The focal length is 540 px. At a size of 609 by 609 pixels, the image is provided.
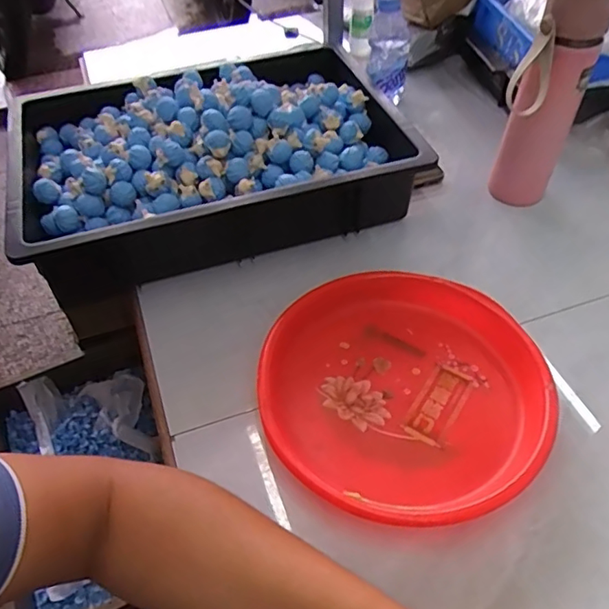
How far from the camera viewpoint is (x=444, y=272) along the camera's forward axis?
0.594 metres

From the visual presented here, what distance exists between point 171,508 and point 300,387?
16.9 centimetres

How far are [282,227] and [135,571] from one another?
359 mm

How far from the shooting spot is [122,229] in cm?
51.7

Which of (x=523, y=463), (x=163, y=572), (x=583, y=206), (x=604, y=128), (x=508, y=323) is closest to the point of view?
(x=163, y=572)

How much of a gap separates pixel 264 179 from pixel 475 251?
251 mm

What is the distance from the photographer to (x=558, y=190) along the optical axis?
695mm

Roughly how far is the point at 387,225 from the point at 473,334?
7.30 inches

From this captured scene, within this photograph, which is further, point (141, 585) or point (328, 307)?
point (328, 307)

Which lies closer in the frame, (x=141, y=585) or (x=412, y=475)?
(x=141, y=585)

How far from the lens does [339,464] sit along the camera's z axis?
460 millimetres

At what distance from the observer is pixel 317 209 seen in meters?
0.581

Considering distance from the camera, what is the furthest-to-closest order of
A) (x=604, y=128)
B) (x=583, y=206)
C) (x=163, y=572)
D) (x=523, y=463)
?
(x=604, y=128)
(x=583, y=206)
(x=523, y=463)
(x=163, y=572)

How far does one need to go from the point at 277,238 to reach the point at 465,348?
9.16 inches

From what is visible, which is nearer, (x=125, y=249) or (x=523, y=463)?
(x=523, y=463)

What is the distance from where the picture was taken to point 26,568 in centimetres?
35.1

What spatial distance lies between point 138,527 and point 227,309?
26.0 centimetres

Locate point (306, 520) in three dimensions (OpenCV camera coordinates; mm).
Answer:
(2, 176, 438)

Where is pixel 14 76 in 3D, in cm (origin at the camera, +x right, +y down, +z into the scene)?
(-125.0, -98.0, 231.7)

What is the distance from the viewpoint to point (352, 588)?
0.336m

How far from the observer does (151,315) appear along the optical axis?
0.576m

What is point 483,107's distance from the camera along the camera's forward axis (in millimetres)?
807

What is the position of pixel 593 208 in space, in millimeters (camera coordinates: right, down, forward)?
(355, -118, 670)
